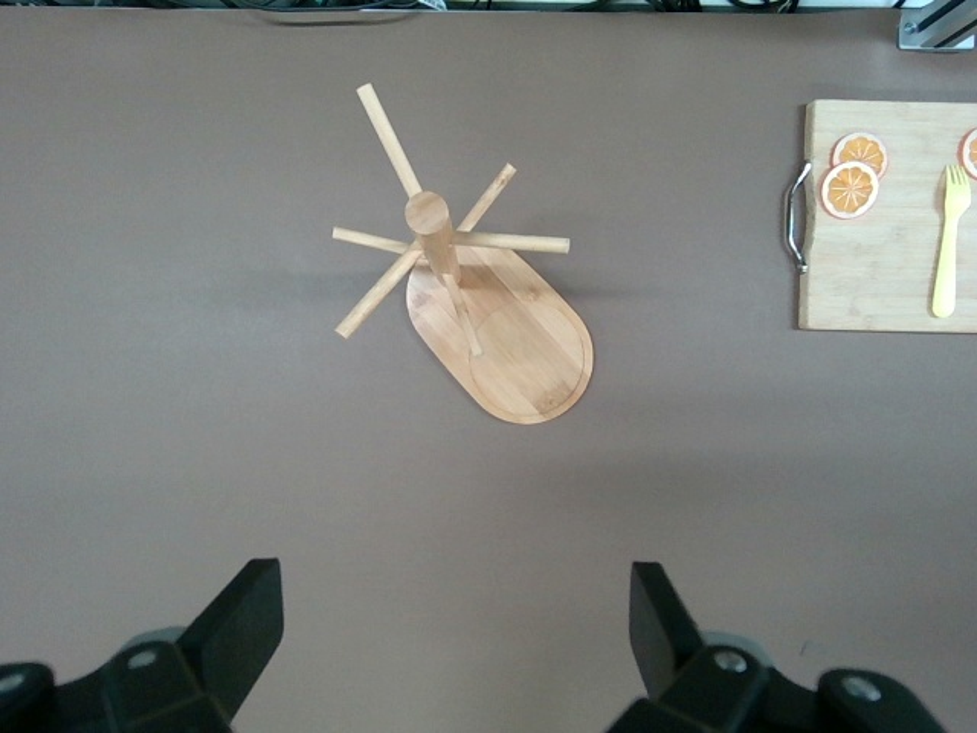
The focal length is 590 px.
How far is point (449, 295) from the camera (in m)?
0.604
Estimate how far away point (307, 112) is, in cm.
60.4
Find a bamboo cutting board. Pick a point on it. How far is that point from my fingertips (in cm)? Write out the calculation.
Where the fingertips would meet: pixel (456, 596), depth ≈ 16.4 cm
Bamboo cutting board: pixel (870, 275), depth ≈ 61.6 cm
Ahead = object depth - fingertip depth = 61.6 - 16.4 = 45.2 cm
Right of the fingertips ≈ 40.6 cm
Down from the fingertips ≈ -16.4 cm
Straight-line distance = √(ahead² + right² + down²) = √(45.2² + 40.6² + (-16.4)²) = 62.9 cm
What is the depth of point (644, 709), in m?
0.088
